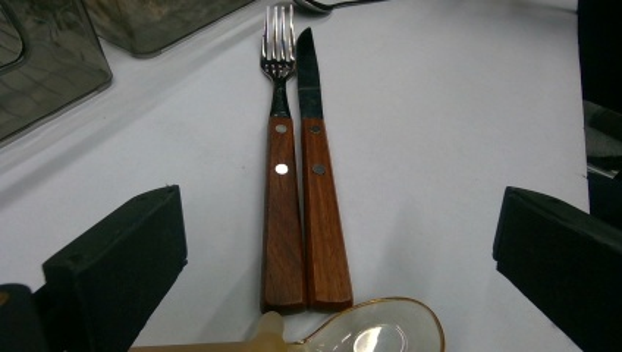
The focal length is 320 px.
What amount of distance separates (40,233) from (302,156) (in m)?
0.113

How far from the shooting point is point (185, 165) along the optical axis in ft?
0.505

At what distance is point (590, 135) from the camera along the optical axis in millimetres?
1123

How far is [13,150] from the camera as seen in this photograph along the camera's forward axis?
147 mm

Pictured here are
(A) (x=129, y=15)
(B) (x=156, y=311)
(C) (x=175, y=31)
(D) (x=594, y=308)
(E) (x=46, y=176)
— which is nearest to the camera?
(D) (x=594, y=308)

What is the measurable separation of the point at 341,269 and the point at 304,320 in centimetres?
2.3

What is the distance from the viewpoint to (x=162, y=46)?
0.205m

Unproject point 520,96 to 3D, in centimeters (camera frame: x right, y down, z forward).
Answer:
(15.3, -5.9, 23.2)

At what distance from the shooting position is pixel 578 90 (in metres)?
0.247

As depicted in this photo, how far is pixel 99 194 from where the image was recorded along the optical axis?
138mm

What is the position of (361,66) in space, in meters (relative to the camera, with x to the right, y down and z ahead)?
(0.036, -0.079, 0.229)

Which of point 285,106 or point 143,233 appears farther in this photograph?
point 285,106

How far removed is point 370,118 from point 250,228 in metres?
0.102

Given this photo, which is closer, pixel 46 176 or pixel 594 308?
pixel 594 308

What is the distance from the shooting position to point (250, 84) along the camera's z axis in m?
0.200

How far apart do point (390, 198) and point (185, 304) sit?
10.1 centimetres

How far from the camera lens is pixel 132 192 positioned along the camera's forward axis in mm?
141
